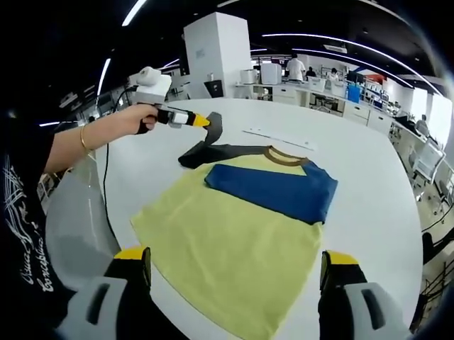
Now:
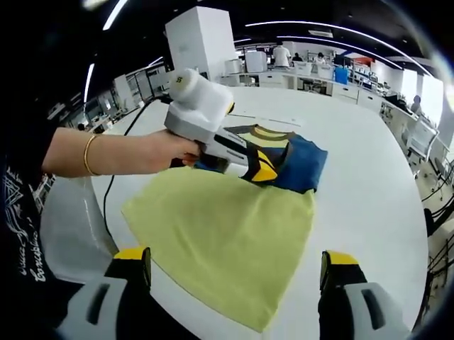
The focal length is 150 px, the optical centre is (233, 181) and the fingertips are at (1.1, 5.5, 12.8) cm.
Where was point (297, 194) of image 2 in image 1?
[306, 224]
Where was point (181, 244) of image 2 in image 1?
[190, 262]
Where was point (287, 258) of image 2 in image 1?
[291, 283]
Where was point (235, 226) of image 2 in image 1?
[244, 249]
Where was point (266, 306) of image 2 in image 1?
[267, 325]
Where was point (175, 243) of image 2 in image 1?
[185, 261]
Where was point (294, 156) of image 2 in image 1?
[305, 184]
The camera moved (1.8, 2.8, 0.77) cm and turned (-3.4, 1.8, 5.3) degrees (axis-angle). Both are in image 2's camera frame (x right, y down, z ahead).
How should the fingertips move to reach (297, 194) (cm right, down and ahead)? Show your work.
Match in image 1: (306, 224)
Lens distortion: too large to triangulate
Estimated depth ≈ 24.6 cm
Right of the camera ≈ 11.2 cm
Down from the camera ≈ 2.2 cm
Offset = (right, down, depth) - fingertips = (11.2, 2.2, 24.6) - (1.1, 5.5, 12.8) = (10.1, -3.3, 11.8) cm
Between the fingers? no
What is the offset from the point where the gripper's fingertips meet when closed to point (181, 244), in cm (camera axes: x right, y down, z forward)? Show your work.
Match in image 1: (190, 262)
Lens distortion: too large to triangulate
Estimated depth ≈ 21.1 cm
Right of the camera ≈ -8.3 cm
Down from the camera ≈ 9.8 cm
Offset = (right, down, depth) - fingertips = (-8.3, 9.8, 21.1) - (1.1, 5.5, 12.8) = (-9.4, 4.3, 8.3) cm
Between the fingers? no
